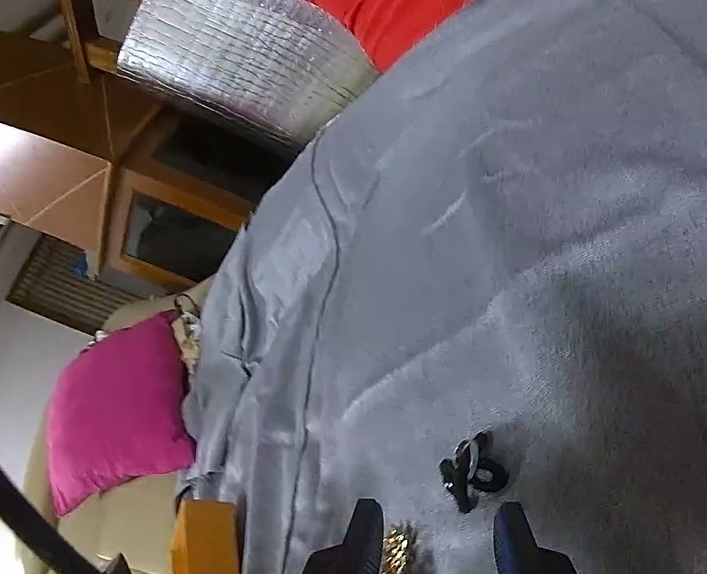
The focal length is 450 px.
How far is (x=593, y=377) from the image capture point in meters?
0.152

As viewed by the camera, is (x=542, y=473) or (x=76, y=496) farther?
(x=76, y=496)

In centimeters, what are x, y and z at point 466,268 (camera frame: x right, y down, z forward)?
(6.7, -1.2, 26.6)

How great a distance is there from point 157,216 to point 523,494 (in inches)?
42.61

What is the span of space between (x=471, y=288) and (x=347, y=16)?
27.62 inches

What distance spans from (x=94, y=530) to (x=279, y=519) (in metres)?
0.746

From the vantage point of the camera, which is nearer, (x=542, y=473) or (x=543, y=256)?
(x=542, y=473)

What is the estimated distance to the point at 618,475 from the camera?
124 mm

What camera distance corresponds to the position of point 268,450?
43.6 cm

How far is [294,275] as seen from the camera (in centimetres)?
65.5

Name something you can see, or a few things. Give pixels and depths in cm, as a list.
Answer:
- pink cushion (118, 409): 77.3 cm

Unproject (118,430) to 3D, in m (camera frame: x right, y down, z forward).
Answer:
(-0.456, 0.239, 0.746)

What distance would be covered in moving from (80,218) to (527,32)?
3.668 feet

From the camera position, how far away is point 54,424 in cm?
77.8

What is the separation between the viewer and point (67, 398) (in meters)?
0.802

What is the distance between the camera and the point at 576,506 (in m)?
0.133

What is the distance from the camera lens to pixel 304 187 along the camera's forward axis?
630mm

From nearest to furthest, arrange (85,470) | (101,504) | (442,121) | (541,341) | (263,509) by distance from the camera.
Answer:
(541,341)
(263,509)
(442,121)
(85,470)
(101,504)
